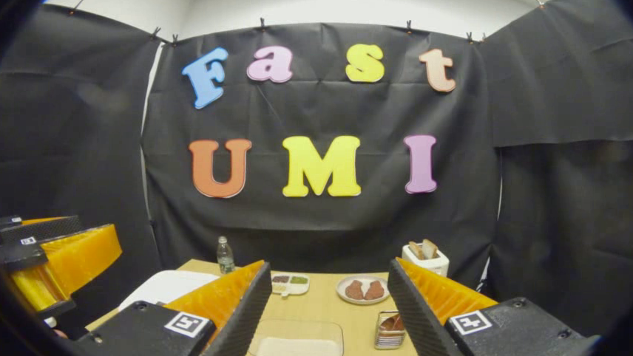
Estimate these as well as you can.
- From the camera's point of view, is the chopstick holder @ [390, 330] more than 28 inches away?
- No.
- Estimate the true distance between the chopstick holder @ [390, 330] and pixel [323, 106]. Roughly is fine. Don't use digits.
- Forty-two inches.
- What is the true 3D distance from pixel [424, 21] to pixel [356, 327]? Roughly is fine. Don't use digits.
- Seventy-five inches.
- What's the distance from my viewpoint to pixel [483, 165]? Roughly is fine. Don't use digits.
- Forty-two inches.
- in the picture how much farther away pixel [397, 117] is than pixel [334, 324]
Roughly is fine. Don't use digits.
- Twenty inches.
